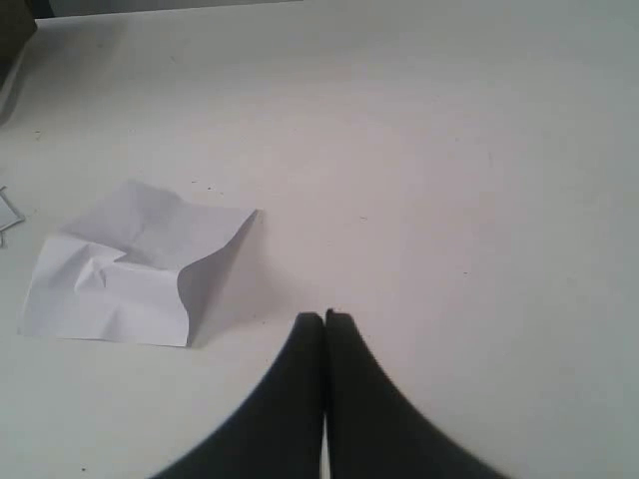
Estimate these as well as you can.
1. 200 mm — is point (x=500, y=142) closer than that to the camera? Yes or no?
No.
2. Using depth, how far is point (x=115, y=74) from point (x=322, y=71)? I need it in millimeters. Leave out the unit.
223
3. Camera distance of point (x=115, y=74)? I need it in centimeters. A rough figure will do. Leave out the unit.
53
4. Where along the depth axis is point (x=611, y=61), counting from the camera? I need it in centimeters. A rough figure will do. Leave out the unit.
50
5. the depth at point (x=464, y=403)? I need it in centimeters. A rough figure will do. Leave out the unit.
24
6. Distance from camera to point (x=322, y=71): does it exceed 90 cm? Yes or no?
No.
